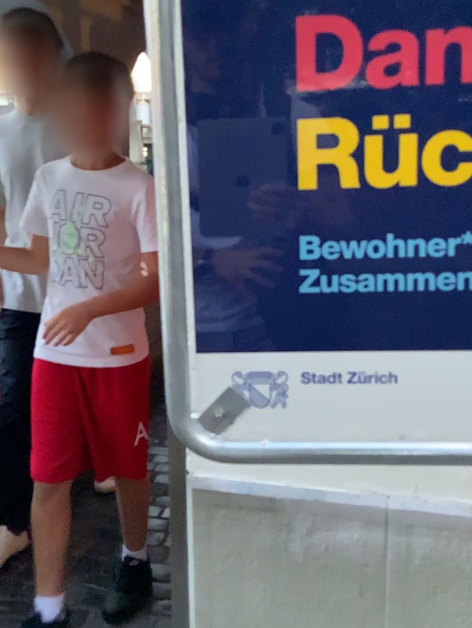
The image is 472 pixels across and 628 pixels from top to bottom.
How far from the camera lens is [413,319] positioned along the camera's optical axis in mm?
790

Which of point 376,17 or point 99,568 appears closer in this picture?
point 376,17

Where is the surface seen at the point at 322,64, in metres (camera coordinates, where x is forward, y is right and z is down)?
(0.73, 0.09, -0.24)

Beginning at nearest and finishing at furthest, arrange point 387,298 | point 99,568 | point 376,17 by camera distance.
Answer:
point 376,17 < point 387,298 < point 99,568

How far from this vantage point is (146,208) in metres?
2.00

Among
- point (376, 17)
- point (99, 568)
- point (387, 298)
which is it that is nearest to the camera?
point (376, 17)

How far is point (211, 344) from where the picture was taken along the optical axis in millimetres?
809

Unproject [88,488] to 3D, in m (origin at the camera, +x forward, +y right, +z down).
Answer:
(2.31, -0.44, 0.52)

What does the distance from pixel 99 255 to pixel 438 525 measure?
3.38 ft

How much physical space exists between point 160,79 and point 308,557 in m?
1.02

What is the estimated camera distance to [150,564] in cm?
220

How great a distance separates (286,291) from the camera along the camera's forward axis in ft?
2.59

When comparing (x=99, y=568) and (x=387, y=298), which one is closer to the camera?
(x=387, y=298)

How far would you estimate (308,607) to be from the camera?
1493 mm

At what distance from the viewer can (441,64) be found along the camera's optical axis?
726mm

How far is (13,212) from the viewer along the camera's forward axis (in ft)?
8.01

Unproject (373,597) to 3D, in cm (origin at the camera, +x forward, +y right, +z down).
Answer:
(146, 26, 53)

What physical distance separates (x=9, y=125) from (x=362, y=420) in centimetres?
199

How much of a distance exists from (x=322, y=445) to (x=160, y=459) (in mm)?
876

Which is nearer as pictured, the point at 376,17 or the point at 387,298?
the point at 376,17

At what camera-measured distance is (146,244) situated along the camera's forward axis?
2.08 meters

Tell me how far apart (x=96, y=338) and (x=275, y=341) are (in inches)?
49.5

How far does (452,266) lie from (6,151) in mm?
2014
